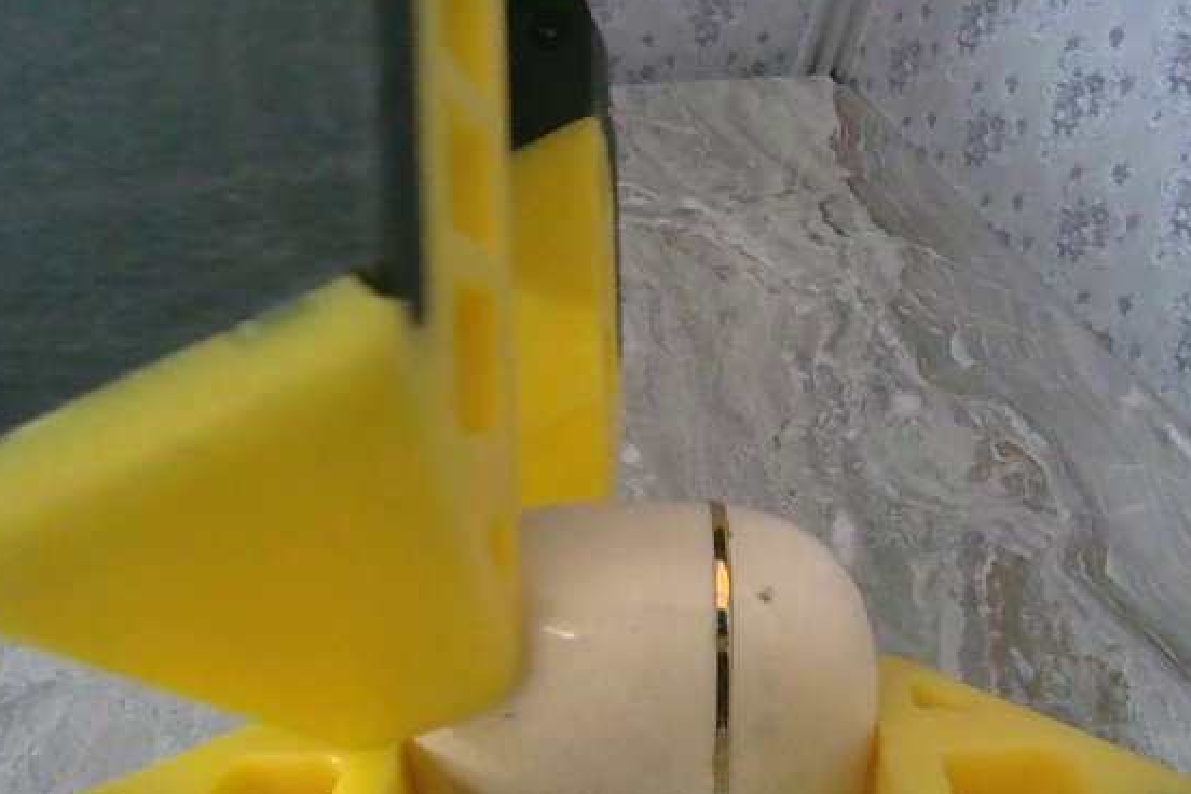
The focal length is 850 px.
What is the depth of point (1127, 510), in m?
0.462
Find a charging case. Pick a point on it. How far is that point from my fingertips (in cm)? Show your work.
Where the fingertips would meet: pixel (638, 712), depth ≈ 9.3 cm
Charging case: pixel (648, 717), depth ≈ 6.6 cm
Ahead = object depth - fingertip depth = 6.6 - 9.3 = -2.7 cm
Right of the fingertips ≈ 0.0 cm
Down from the fingertips ≈ -1.0 cm
Distance = sqrt(ahead^2 + right^2 + down^2) = sqrt((-2.7)^2 + 0.0^2 + (-1.0)^2) = 2.9 cm
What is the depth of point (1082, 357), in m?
0.547
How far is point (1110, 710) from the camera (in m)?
0.378
